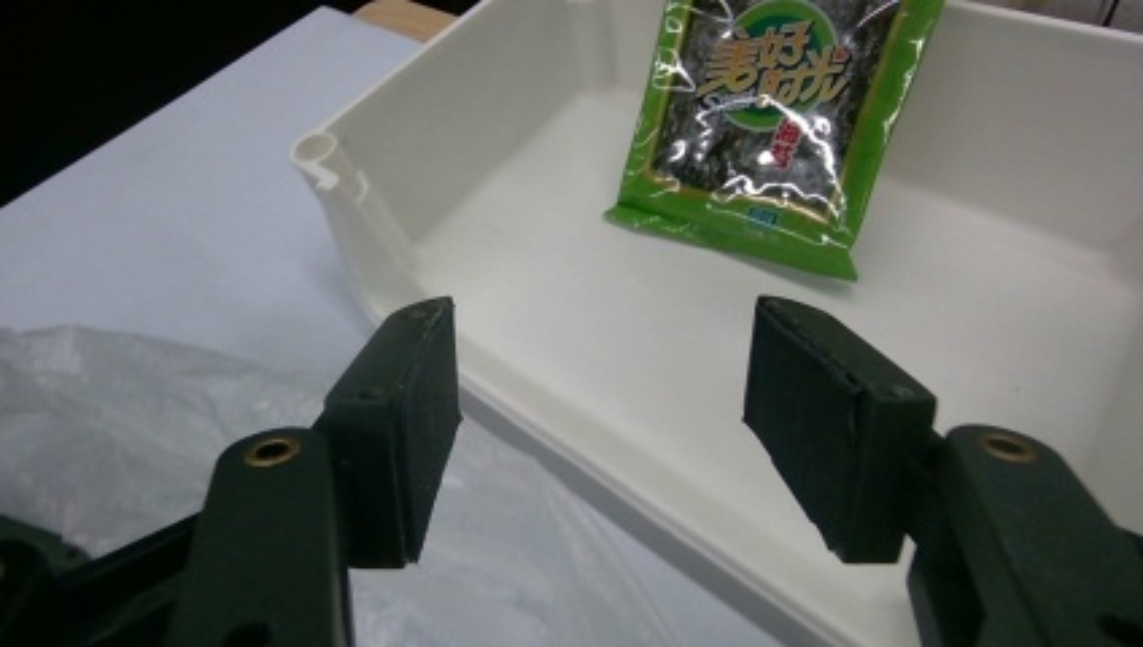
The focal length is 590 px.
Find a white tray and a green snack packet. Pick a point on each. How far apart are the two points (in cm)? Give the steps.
White tray: pixel (462, 168), depth ≈ 29.5 cm
Green snack packet: pixel (780, 79), depth ≈ 23.7 cm
Difference across the image ≈ 14.1 cm
Depth difference = 29.5 − 23.7 = 5.8 cm
Straight-line distance = √(difference across the image² + depth difference²) = √(14.1² + 5.8²) = 15.2 cm
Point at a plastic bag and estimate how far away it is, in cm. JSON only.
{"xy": [128, 408], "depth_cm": 19.7}
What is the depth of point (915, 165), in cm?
26.2
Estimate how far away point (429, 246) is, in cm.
29.3
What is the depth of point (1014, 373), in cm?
21.5
